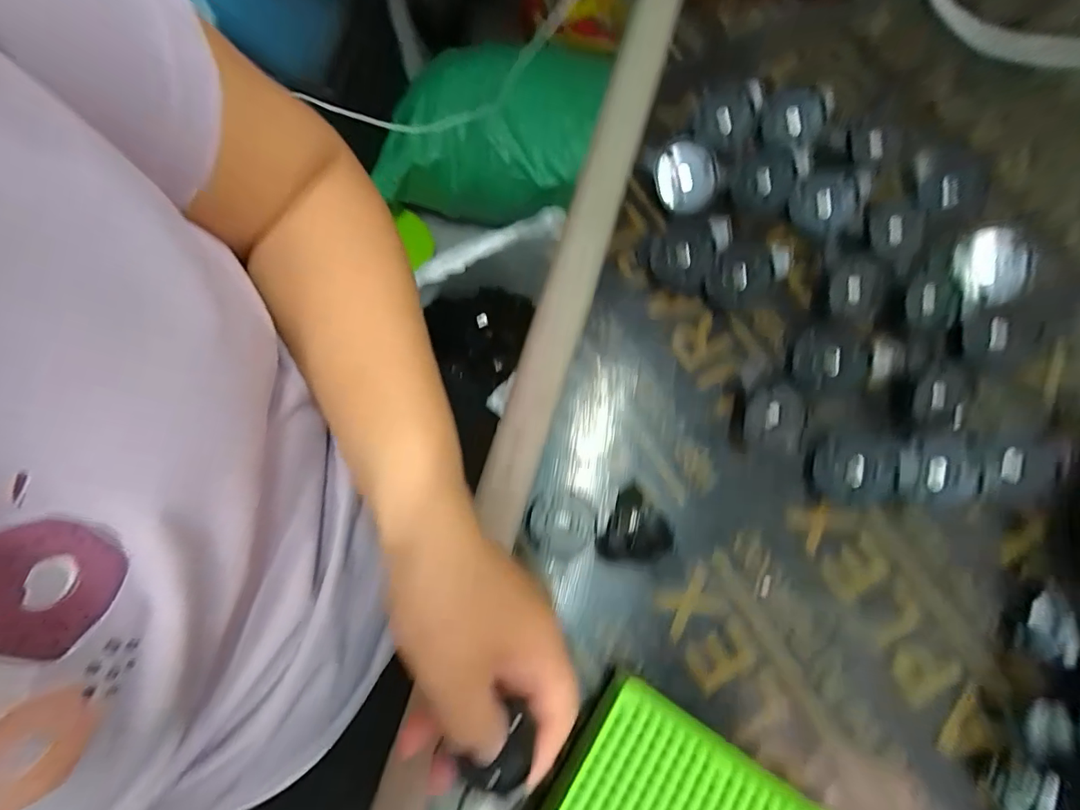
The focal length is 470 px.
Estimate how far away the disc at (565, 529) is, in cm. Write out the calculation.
Endpoints: (524, 525), (597, 525)
Physical size ≈ 4.4 cm
Size in pixels = 597 - 524 = 73 px
Distance from the camera = focal length · physical size / size in pixels = 470 · 4.4 / 73 = 28.3 cm
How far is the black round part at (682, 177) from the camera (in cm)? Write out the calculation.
Endpoints: (685, 139), (685, 215)
Physical size ≈ 5.4 cm
Size in pixels = 215 - 139 = 76 px
Distance from the camera = focal length · physical size / size in pixels = 470 · 5.4 / 76 = 33.4 cm
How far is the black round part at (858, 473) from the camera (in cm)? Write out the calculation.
Endpoints: (805, 468), (898, 468)
Physical size ≈ 5.6 cm
Size in pixels = 898 - 805 = 93 px
Distance from the camera = focal length · physical size / size in pixels = 470 · 5.6 / 93 = 28.3 cm
